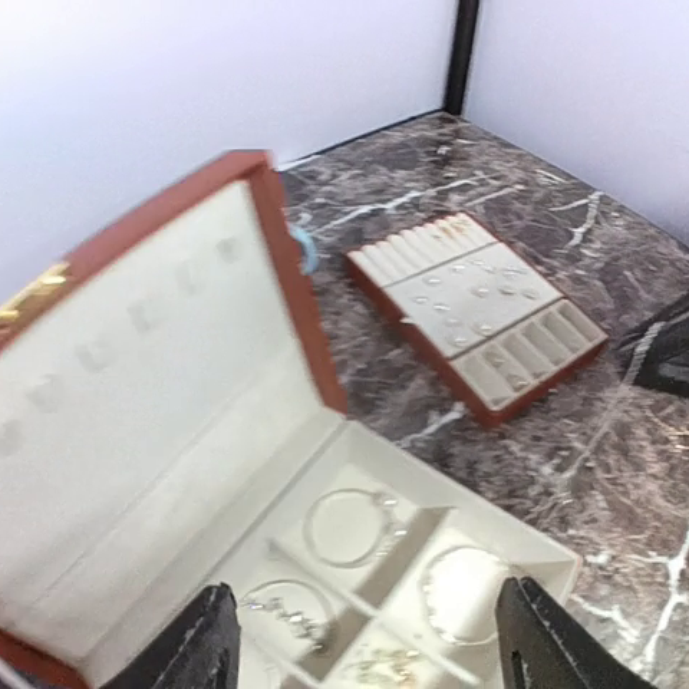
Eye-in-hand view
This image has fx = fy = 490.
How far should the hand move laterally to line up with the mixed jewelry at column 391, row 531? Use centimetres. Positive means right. 2
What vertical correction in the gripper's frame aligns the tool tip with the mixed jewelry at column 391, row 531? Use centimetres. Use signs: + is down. 15
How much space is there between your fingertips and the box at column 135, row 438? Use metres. 0.15
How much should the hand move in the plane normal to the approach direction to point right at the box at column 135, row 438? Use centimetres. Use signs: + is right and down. [-10, 3]
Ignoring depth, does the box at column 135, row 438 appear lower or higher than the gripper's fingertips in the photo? Higher
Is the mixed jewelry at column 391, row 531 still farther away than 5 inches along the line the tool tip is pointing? Yes
